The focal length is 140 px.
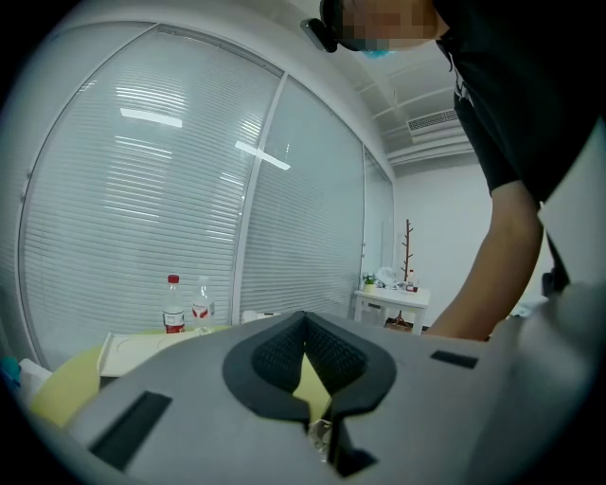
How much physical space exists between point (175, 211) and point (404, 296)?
1602 mm

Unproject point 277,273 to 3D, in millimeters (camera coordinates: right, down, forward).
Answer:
(-127, 162, 720)

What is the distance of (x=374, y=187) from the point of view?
5.001ft

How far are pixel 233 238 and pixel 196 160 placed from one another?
0.368 metres

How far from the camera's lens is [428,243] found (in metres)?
1.702

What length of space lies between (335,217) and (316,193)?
0.236m

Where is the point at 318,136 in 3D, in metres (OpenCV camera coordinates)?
(0.120, -0.782, 0.918)

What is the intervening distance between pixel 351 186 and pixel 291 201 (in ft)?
2.290

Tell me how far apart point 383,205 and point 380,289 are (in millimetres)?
1079

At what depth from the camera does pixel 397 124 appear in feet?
5.690

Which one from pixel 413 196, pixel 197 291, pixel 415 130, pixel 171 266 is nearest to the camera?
pixel 197 291

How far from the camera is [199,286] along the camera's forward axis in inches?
14.73

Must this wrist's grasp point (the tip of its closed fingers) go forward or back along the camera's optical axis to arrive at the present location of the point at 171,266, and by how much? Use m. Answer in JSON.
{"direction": "forward", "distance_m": 0.311}

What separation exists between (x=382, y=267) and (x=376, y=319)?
28.23 inches

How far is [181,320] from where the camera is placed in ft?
1.022

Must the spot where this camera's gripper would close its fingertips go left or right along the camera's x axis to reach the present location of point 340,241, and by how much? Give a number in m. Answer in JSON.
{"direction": "right", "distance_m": 0.279}

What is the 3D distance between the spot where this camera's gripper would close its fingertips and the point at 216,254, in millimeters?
558

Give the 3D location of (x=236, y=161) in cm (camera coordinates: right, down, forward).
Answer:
(-30.3, -36.9, 57.0)

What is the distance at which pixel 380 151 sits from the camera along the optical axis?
1744mm

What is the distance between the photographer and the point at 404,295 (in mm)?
1066

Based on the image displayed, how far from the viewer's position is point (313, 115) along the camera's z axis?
89.2 centimetres

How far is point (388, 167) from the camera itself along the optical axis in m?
1.939

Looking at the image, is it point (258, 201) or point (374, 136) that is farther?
point (374, 136)

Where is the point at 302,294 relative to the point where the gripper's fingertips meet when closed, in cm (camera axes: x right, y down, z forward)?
(-0.8, 26.1, 71.7)

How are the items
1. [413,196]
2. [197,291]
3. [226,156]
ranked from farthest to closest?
[413,196], [226,156], [197,291]

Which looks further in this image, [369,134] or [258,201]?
[369,134]

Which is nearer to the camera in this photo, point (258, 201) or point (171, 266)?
point (171, 266)
